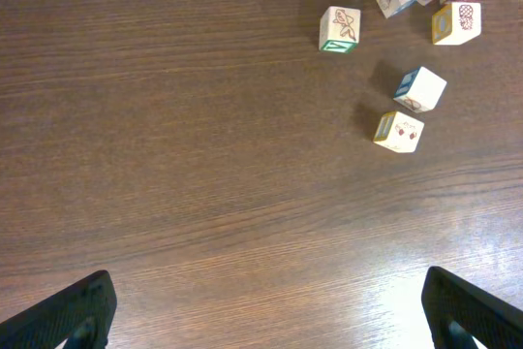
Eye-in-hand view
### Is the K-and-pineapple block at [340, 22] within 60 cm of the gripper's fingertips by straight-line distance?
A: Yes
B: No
A

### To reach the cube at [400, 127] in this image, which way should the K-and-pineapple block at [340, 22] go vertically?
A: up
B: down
B

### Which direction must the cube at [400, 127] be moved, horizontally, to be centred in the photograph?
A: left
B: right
A

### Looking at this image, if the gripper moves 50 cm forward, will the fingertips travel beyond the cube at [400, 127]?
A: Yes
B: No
A

